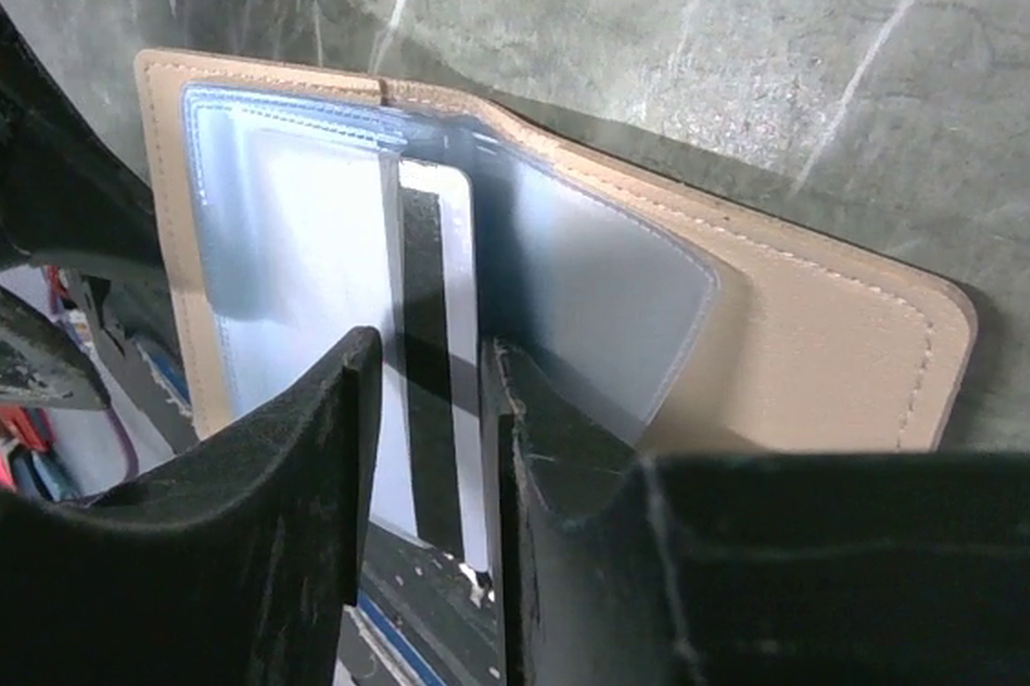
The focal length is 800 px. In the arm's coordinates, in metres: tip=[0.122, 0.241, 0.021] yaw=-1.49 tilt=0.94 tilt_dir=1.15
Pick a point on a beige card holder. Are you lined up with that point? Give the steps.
Beige card holder: pixel (822, 370)
Spot straight below the gripper: (432, 346)
Offset right in the image: about 0.065 m
Offset up in the image: about 0.025 m, ignoring height (the point only appears below the landing spot because of the viewpoint)
Image right, in the arm's axes = (cos(yaw), sin(yaw)) = (cos(-1.49), sin(-1.49)) = (0.081, -0.997)
Image up, in the arm's axes = (-sin(yaw), cos(yaw)) = (0.997, 0.081)
Move = offset right * image right + offset up * image up = 0.065 * (0.081, -0.997) + 0.025 * (0.997, 0.081) = (0.030, -0.063) m
Goal = tip + move = (0.122, 0.241) + (0.030, -0.063) = (0.152, 0.178) m
Length of the move = sqrt(0.030^2 + (-0.063)^2) = 0.070 m
Lined up (within 0.02 m)? 0.070 >= 0.02, so no
